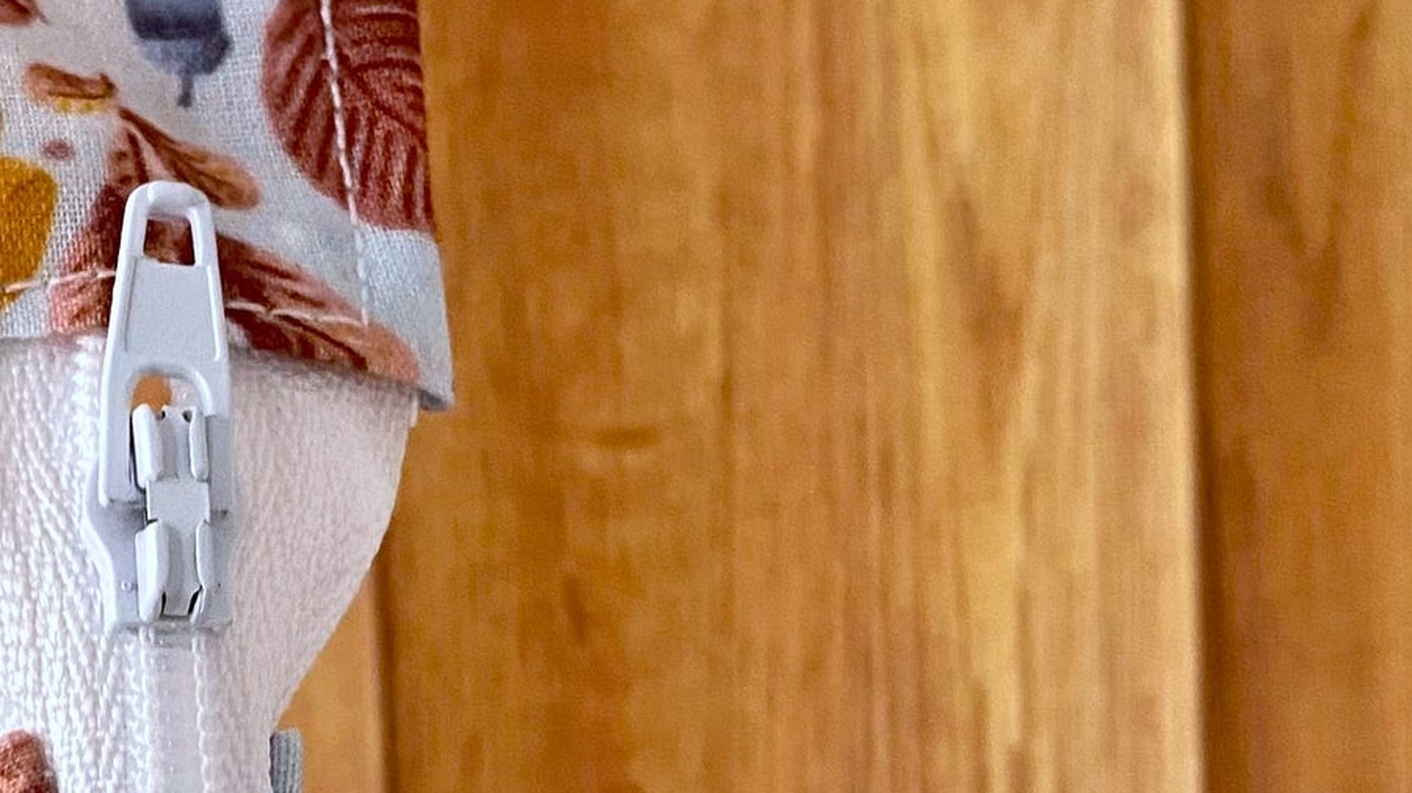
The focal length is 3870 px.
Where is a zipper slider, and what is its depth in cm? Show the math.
Pixel: (166, 430)
Edge pixels: (166, 185), (166, 637)
Apparent size = 637 - 185 = 452 px
True size ~ 2.6 cm
Depth = focal length * true size / apparent size = 3870 * 2.6 / 452 = 22.3 cm
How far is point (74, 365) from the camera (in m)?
0.227
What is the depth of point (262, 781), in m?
0.227
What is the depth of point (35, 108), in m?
0.229
